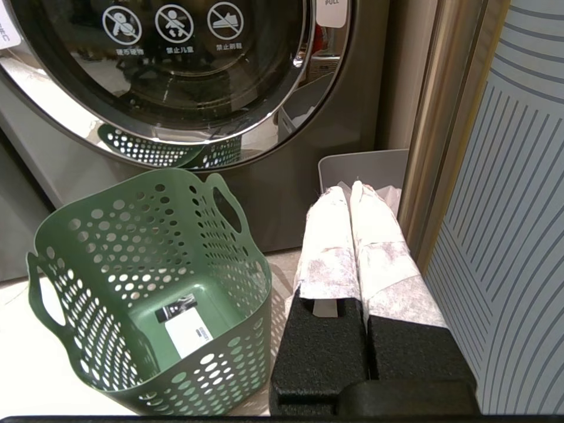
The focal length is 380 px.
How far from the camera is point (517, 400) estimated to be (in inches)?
11.95

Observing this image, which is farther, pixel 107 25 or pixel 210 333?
pixel 210 333

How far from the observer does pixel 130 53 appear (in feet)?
1.97

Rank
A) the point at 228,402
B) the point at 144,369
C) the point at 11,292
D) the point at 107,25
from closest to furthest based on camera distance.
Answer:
the point at 107,25, the point at 228,402, the point at 144,369, the point at 11,292

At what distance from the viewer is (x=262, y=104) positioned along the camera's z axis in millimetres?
676

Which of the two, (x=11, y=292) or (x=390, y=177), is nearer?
(x=390, y=177)

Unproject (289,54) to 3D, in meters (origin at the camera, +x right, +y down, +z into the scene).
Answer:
(0.014, -0.258, 0.627)

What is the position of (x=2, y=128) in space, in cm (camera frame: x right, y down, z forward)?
(-48.1, -14.3, 70.0)

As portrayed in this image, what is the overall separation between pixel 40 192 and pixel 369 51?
0.72 m

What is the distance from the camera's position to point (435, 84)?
0.769ft

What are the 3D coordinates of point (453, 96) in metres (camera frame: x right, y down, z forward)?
(0.112, -0.075, 0.237)

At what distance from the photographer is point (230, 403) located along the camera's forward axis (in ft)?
2.12

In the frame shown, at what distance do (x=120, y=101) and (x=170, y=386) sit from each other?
451mm

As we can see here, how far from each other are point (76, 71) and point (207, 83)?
0.639ft

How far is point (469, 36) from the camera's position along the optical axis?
0.688ft

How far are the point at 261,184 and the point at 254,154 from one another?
0.272ft

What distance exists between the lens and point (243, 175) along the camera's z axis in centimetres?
77.4

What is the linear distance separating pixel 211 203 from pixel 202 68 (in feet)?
0.74

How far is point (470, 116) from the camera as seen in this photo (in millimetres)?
258

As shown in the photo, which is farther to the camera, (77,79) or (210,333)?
(210,333)

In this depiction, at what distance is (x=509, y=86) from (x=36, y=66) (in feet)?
2.09

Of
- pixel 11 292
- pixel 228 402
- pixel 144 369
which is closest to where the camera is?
pixel 228 402

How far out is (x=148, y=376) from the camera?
2.433ft
